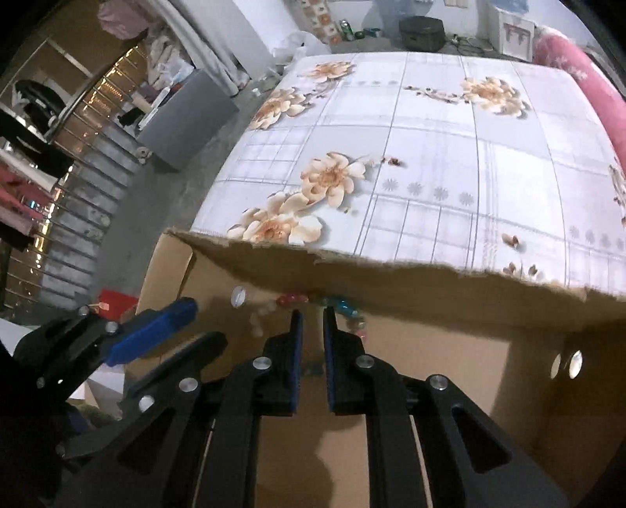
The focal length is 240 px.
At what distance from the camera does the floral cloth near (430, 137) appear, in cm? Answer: Approximately 21.1 cm
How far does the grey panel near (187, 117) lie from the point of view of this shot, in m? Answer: Approximately 1.093 m
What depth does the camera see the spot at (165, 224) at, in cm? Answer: Approximately 120.6 cm
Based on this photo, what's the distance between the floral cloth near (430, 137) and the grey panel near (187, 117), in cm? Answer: Approximately 140.3 cm
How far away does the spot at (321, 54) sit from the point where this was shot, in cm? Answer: Approximately 112.4 cm
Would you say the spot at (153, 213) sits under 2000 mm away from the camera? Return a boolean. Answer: True
